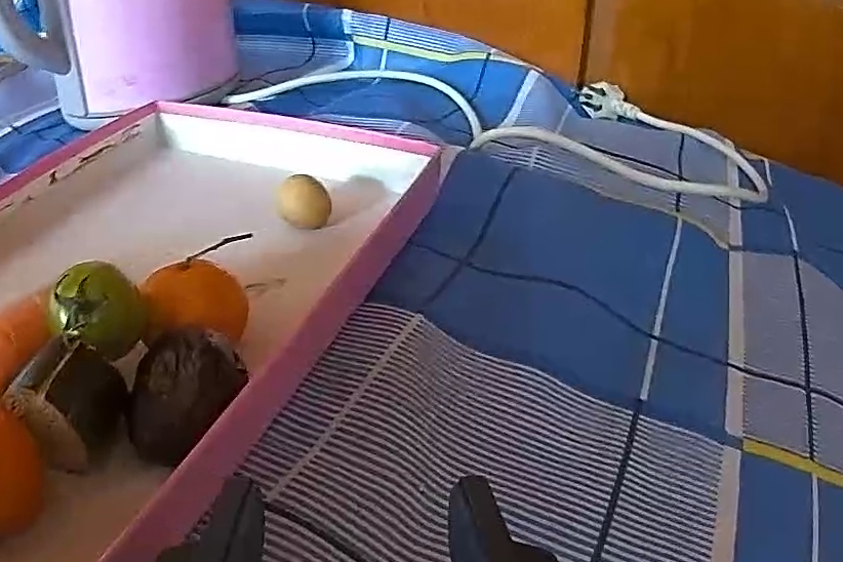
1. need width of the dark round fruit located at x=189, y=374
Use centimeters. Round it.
4 centimeters
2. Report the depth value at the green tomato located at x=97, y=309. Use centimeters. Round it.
18 centimeters
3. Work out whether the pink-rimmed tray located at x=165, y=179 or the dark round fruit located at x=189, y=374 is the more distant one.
the pink-rimmed tray
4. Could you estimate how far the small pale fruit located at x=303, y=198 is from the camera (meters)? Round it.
0.29 meters
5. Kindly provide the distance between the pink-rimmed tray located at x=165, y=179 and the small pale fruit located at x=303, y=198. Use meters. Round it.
0.10 meters
